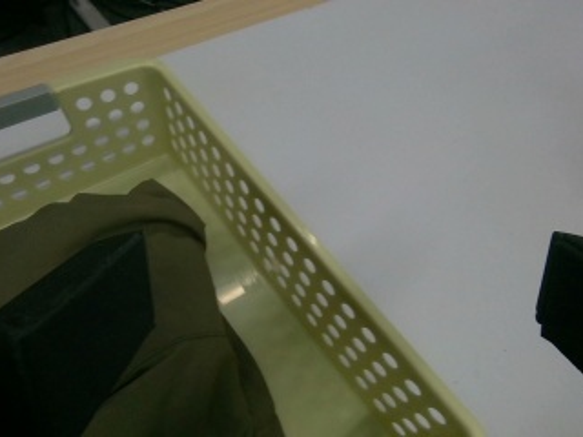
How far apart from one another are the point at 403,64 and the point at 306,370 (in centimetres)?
34.2

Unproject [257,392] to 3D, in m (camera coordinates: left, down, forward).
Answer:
(0.019, 0.098, 0.224)

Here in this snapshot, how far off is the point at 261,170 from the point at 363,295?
0.18 m

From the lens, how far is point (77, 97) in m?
0.25

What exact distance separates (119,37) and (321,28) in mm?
221

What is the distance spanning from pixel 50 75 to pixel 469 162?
409mm

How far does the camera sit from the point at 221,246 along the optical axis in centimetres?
28.9

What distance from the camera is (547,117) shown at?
0.41m

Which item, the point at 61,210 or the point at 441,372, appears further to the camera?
the point at 441,372

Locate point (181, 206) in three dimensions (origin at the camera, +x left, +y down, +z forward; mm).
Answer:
(65, -7, 237)

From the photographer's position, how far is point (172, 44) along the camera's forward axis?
1.418 ft

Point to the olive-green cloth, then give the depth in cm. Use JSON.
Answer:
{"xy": [170, 301], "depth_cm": 20.5}

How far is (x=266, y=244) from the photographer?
242 mm

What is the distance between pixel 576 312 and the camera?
2.95 inches

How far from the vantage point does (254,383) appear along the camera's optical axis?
0.738 ft

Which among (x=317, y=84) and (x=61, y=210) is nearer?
(x=61, y=210)

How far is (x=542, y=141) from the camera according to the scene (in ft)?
1.27

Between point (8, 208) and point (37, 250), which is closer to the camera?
point (37, 250)
